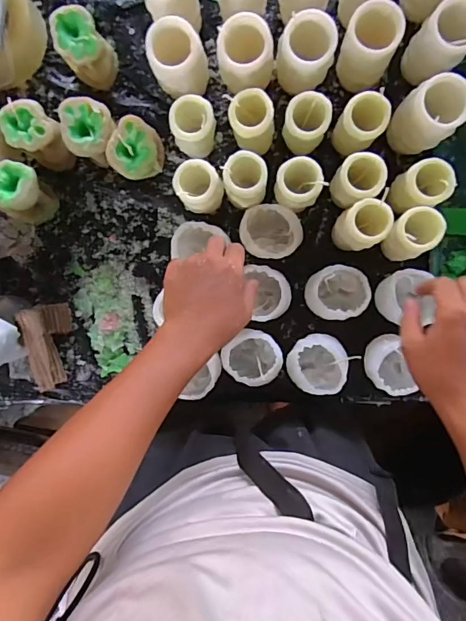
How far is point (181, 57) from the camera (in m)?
0.52
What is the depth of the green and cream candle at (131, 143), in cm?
57.7
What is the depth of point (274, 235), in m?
0.55
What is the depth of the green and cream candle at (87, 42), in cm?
57.3
